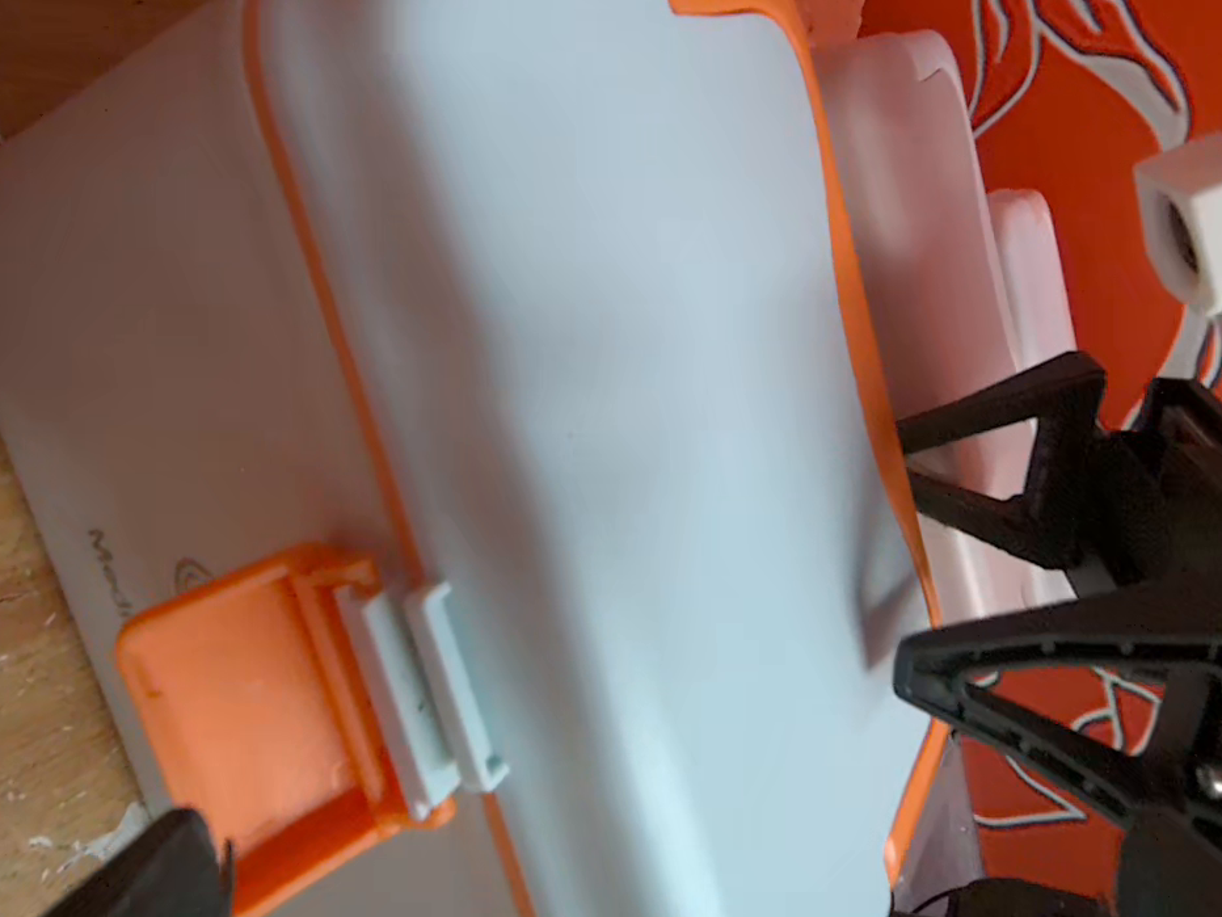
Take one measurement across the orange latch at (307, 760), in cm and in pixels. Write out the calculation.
Real size ≈ 4.5 cm
Edge pixels: (229, 576), (350, 860)
Size in the image = √((350 - 229)² + (860 - 576)²) = 309 px
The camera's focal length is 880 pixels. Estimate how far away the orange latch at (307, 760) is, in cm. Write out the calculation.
Depth = focal length × real size / size in the image = 880 × 4.5 / 309 = 12.8 cm
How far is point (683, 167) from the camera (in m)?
0.163
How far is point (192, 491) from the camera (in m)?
0.160
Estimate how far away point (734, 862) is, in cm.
14.7
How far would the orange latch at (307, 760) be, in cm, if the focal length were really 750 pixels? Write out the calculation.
Depth = focal length × real size / size in the image = 750 × 4.5 / 309 = 10.9 cm
